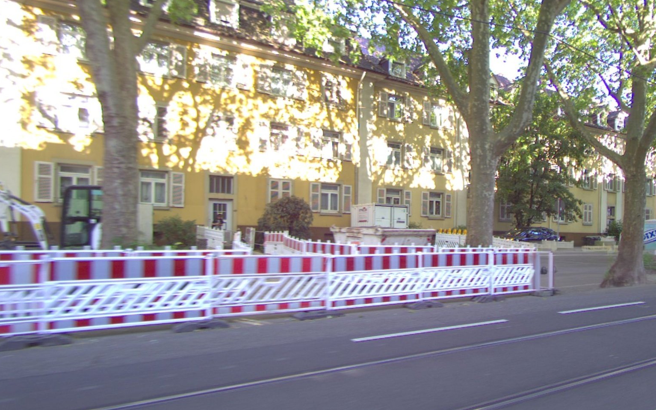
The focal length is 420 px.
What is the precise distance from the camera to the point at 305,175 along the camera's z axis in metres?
23.4

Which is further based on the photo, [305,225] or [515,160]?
[515,160]

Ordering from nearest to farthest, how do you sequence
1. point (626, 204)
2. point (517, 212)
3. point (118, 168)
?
point (118, 168), point (626, 204), point (517, 212)

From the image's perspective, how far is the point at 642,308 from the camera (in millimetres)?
7698

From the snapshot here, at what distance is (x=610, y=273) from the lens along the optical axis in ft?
38.3

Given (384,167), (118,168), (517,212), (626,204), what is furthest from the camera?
(517,212)

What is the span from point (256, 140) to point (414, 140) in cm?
1063

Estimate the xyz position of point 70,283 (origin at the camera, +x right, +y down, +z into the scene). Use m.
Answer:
(-4.26, 1.26, 7.30)

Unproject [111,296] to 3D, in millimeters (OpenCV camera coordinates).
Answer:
(-3692, 1507, 7468)

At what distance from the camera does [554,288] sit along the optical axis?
10.2 meters

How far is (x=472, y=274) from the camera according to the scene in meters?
10.8

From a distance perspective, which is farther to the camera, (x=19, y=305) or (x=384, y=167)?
(x=384, y=167)

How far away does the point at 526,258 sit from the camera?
9.99m

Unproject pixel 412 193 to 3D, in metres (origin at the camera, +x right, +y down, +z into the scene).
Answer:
(5.54, -0.76, 27.26)

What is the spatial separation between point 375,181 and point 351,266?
1862 centimetres

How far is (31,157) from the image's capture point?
59.8 feet

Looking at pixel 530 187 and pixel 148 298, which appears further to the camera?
pixel 530 187

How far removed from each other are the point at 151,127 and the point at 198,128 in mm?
2063

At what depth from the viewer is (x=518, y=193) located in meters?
27.9

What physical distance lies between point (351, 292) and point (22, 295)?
582 cm

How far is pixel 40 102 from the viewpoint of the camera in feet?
60.3

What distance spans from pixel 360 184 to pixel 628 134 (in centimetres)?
1361

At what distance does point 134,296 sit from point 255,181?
15380mm
